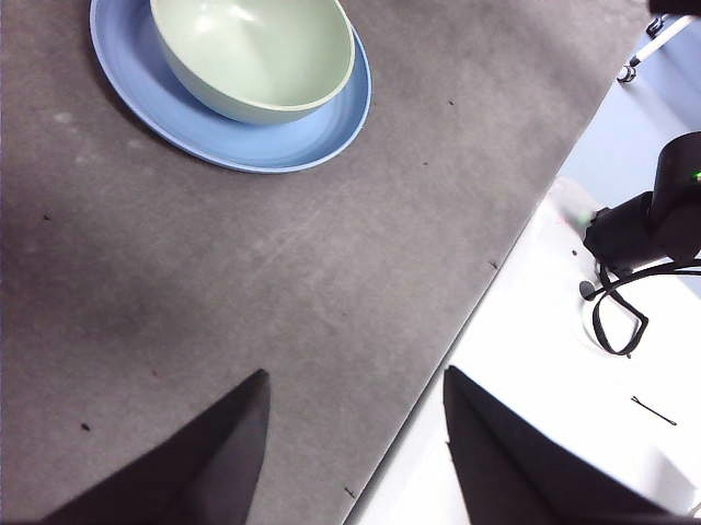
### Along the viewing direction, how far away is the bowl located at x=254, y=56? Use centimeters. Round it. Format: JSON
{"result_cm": 39}

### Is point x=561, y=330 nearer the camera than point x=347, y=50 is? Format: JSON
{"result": false}

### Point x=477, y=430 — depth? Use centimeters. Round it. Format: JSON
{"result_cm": 9}

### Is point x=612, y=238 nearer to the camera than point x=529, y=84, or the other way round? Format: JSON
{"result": "point x=612, y=238"}

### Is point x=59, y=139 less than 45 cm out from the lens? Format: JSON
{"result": true}

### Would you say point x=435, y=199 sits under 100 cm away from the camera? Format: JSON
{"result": true}

